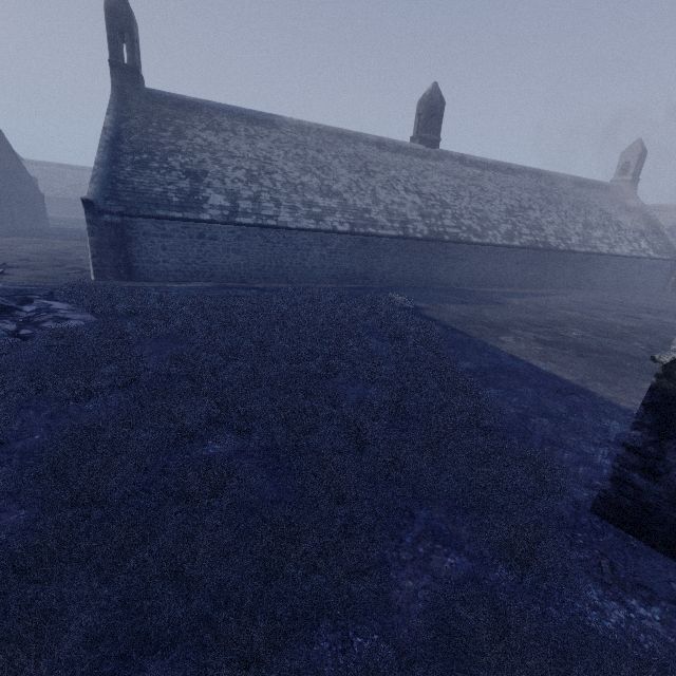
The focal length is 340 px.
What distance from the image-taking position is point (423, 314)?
1410 centimetres

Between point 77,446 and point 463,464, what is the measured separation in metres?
5.05

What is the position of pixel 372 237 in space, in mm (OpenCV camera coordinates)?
(1903, -5591, 18734)

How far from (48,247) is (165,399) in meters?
24.1

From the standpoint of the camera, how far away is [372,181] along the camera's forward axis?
67.9 feet

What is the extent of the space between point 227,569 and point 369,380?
16.3 ft

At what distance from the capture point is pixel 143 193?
14.9 m

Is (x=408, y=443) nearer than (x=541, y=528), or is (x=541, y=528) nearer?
(x=541, y=528)

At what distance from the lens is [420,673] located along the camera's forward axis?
2.47m

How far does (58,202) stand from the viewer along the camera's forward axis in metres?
61.5

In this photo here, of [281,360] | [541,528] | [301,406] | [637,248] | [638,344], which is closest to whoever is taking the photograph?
[541,528]

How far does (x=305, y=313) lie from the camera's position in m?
11.5

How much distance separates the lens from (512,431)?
243 inches

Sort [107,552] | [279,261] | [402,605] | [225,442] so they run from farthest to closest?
[279,261] > [225,442] > [402,605] > [107,552]

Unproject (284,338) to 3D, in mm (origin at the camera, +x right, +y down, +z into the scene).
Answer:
(-1408, 14, 8922)

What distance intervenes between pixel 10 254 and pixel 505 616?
26.1 metres

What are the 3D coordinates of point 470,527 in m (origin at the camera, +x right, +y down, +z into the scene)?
(1.59, 2.28, 4.06)

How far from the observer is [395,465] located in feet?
15.0

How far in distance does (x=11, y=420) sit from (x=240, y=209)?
13.4 m

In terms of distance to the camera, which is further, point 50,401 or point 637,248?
point 637,248

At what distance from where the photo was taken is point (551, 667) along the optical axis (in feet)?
8.01

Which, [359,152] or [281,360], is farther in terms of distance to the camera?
[359,152]

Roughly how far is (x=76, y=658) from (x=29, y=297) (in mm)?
11920
